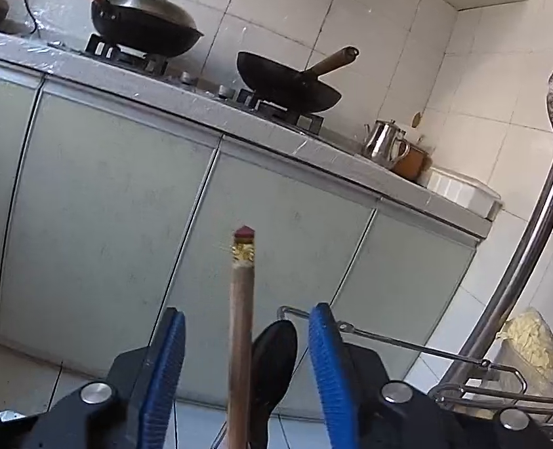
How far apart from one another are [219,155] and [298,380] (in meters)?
0.654

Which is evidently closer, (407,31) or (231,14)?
(231,14)

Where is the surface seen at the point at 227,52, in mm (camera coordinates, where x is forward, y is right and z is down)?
(1244, -154, -567)

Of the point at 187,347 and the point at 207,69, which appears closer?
the point at 187,347

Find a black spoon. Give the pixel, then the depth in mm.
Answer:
[275, 371], 150 mm

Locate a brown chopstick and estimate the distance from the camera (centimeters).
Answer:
(241,371), 13.2 centimeters

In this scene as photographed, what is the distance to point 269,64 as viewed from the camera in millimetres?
965

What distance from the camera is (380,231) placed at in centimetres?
94.9

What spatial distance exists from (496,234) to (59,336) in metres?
1.168

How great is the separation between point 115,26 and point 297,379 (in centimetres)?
104.5

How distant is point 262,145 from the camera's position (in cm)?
81.6

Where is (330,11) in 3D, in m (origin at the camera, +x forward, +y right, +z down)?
(1.272, 0.202, -0.743)

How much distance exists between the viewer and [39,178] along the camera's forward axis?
72.5 cm

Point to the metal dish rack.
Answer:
(530,402)

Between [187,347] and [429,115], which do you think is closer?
[187,347]

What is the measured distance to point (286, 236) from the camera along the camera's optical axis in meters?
0.897

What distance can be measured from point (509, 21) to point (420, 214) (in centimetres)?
80.3

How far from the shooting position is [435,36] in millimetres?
1383

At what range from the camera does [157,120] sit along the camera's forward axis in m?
0.750

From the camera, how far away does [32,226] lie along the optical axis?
752 mm
